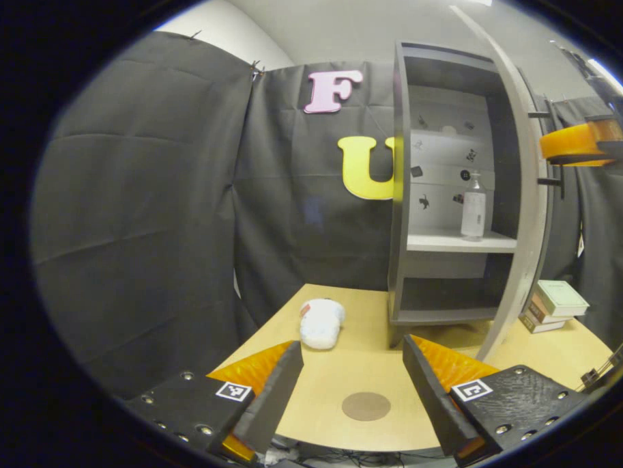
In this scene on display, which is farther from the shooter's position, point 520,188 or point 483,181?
point 483,181

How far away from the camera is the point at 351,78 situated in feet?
2.66

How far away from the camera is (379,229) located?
0.84 metres

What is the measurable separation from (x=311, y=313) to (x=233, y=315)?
1.831 ft

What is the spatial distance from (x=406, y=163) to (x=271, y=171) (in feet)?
2.25

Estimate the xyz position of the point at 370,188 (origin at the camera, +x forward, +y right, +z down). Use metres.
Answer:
(0.827, 0.233, -0.209)

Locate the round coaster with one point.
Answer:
(366, 406)

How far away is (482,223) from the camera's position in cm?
41.4

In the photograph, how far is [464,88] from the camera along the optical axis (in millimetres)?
473

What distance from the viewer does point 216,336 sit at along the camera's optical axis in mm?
821

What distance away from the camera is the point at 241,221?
0.98 m

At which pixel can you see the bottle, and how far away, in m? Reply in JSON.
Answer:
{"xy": [473, 209], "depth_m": 0.414}

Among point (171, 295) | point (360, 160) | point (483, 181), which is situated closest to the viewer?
point (483, 181)

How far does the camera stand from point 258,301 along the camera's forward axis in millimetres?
1065

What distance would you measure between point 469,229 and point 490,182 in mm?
313

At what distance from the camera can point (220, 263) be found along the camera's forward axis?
88.2cm

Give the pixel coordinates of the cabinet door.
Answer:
(526, 188)

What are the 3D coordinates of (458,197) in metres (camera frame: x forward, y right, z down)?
(0.595, 0.481, -0.140)

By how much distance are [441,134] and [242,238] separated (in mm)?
956

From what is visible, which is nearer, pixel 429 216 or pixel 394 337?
pixel 394 337
